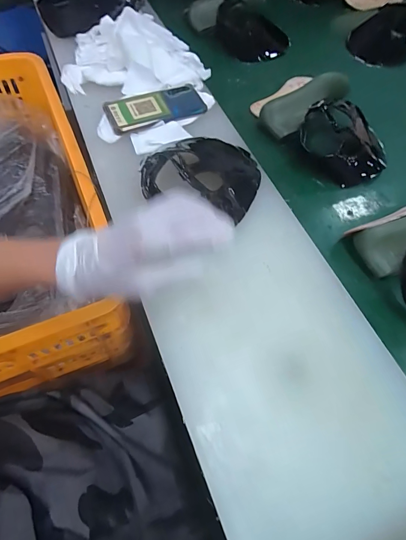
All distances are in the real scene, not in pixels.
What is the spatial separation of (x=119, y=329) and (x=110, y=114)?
0.343 m

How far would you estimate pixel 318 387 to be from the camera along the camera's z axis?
13.97 inches

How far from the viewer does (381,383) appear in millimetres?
360

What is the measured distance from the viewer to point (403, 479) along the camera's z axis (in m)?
0.306

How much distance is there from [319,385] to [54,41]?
0.801 meters

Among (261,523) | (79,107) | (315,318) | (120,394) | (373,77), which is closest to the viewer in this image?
(261,523)

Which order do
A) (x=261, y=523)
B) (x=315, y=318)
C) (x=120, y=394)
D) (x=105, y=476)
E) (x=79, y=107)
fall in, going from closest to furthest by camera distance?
(x=261, y=523)
(x=105, y=476)
(x=315, y=318)
(x=120, y=394)
(x=79, y=107)

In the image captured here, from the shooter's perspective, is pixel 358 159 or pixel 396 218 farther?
pixel 358 159

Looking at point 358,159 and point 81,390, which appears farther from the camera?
point 358,159

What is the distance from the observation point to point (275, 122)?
56.9 cm

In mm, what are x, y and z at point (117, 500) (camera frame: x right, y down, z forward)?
(-88, 237, 327)

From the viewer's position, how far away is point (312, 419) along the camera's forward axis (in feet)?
1.112

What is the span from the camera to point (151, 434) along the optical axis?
0.419 metres

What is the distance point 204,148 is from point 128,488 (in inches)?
18.27

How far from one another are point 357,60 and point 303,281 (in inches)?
25.50

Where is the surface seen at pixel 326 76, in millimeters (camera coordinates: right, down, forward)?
(226, -354, 574)

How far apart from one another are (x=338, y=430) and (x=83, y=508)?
0.857ft

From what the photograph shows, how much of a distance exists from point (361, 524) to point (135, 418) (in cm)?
26.8

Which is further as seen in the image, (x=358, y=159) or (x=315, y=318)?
(x=358, y=159)

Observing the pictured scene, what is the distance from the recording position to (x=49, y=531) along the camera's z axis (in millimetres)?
279

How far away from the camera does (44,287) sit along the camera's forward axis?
464 millimetres

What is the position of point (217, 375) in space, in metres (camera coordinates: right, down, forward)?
(0.016, 0.116, 0.351)

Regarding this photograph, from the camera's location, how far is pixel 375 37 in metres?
0.747
